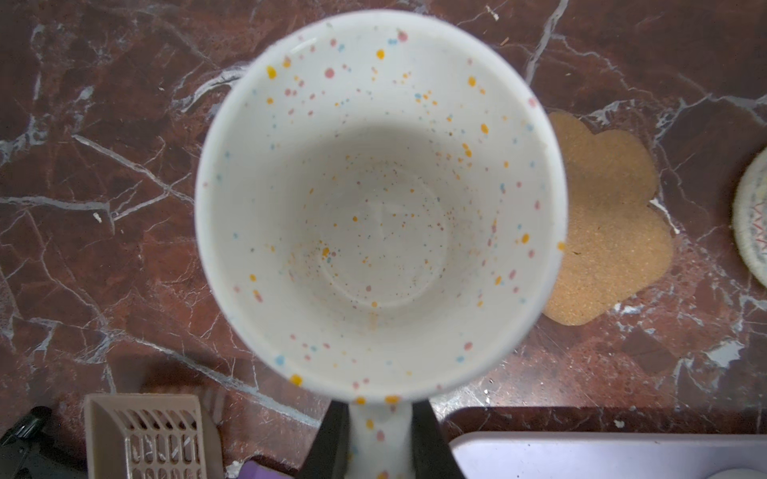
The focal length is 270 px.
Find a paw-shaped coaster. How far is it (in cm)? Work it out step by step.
Location: (619, 250)
Edges: (607, 308), (612, 130)
Size in pixels = √((612 - 607)² + (308 - 130)²) = 178 px
Actual size ≈ 10.7 cm
Distance = focal length × actual size / size in pixels = 270 × 10.7 / 178 = 16.2 cm
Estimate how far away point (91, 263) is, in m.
0.211
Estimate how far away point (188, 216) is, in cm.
20.3
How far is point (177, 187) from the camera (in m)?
0.204
